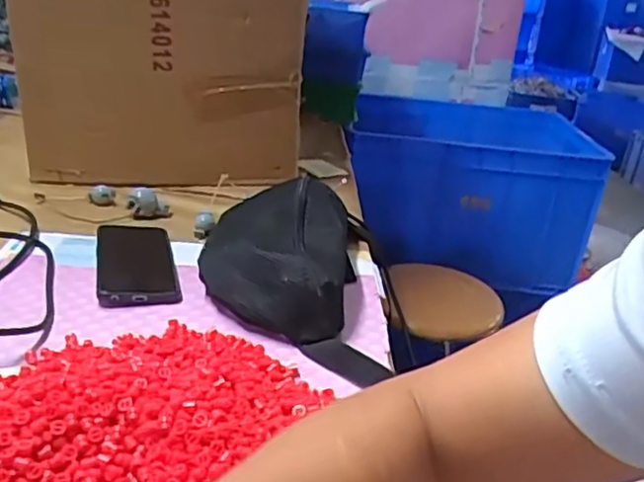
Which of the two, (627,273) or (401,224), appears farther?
(401,224)

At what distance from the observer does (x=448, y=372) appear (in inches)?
12.74

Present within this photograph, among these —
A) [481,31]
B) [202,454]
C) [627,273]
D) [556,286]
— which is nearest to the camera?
[627,273]

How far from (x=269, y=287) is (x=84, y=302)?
0.191 m

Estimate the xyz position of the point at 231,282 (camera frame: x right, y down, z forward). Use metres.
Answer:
(-0.087, 0.040, 0.631)

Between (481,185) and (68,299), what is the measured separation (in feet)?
3.720

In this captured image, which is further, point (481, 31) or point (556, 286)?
point (481, 31)

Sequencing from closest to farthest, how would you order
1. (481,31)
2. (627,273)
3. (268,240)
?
(627,273), (268,240), (481,31)

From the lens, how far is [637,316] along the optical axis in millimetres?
246

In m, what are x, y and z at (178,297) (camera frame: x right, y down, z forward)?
(-0.144, 0.057, 0.660)

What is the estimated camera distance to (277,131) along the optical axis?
1.057 m

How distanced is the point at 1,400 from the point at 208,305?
0.761 feet

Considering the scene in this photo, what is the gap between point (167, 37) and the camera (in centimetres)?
101.9

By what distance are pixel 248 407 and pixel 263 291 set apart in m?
0.155

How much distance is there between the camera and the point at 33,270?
0.705 m

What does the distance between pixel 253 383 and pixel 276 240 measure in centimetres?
21.3

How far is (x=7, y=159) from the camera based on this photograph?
3.705ft

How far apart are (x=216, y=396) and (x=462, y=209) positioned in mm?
1190

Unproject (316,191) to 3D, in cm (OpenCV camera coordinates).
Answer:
(-0.6, -5.6, 73.8)

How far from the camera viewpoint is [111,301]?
0.635 m

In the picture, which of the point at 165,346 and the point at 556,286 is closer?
the point at 165,346

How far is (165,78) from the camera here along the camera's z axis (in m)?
1.018

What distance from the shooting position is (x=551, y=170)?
1616 millimetres
